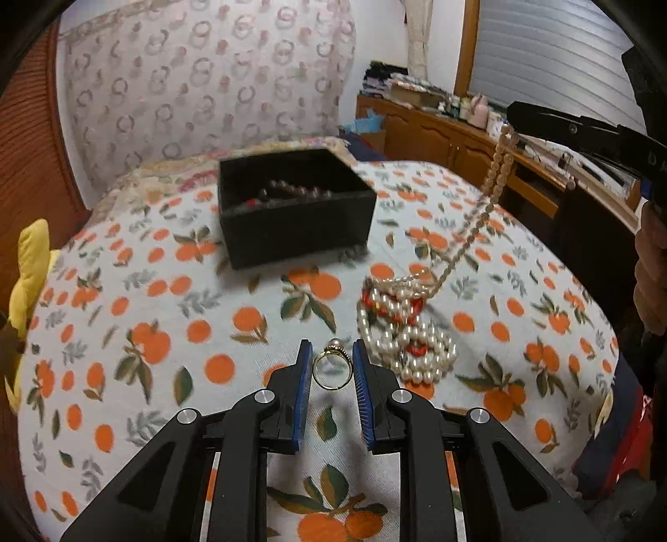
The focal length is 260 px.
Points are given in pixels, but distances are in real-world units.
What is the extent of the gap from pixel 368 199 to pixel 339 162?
81mm

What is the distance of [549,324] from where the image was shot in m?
0.191

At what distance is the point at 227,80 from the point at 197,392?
2083mm

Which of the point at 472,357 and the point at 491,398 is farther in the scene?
the point at 472,357

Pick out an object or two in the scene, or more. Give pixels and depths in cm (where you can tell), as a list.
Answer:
- pearl necklace (406, 334)
- ring (332, 370)
- black box (296, 209): 18.5 cm
- orange-print bedspread (125, 334): 15.2 cm

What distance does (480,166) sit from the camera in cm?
115.5

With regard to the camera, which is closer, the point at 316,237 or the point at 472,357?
the point at 472,357

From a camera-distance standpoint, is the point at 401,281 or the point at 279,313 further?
the point at 401,281

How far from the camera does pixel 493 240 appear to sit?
280 millimetres

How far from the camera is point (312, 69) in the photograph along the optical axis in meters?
1.491

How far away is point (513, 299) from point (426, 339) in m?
0.125

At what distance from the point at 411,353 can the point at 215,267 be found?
0.569 feet

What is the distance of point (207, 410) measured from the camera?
0.128 m

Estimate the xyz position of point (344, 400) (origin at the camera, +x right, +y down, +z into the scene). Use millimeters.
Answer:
(7, 70, 143)

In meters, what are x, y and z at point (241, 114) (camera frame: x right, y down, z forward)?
(-0.707, -1.310, 1.574)

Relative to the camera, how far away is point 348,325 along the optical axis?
0.592 feet

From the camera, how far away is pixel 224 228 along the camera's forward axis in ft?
0.567

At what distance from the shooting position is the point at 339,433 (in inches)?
5.07
